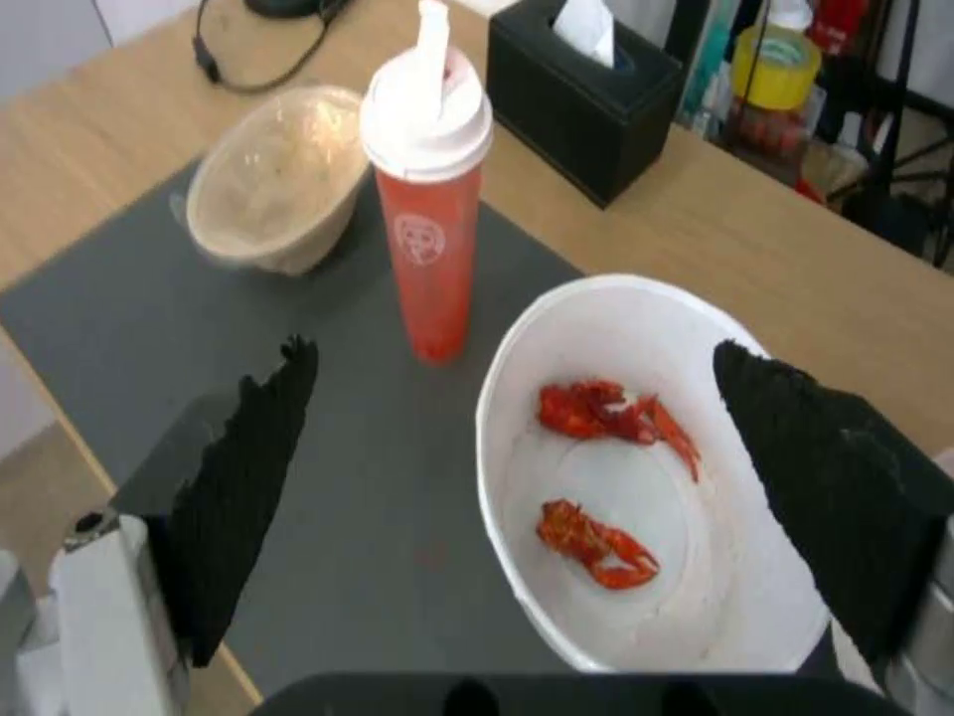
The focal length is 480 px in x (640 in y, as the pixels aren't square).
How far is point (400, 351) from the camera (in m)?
0.454
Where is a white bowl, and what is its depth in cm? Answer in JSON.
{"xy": [617, 338], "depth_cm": 41.4}
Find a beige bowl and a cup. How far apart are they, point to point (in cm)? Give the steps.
Beige bowl: pixel (268, 189), depth ≈ 50.5 cm
Cup: pixel (429, 219), depth ≈ 33.4 cm
Gap in the image plane ≈ 19.6 cm
Depth gap = 50.5 - 33.4 = 17.1 cm
Total distance = √(gap in the image plane² + depth gap²) = √(19.6² + 17.1²) = 26.0 cm
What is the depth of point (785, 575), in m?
0.308
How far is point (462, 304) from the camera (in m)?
0.419
